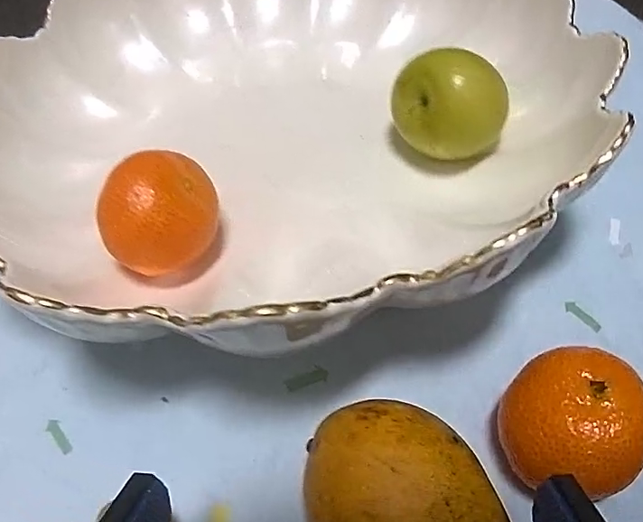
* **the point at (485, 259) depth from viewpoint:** 12.4 cm
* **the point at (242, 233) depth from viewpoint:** 21.4 cm
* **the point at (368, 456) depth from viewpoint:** 12.8 cm
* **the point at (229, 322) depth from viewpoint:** 11.5 cm
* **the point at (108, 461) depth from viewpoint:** 16.3 cm
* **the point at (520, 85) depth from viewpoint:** 23.4 cm
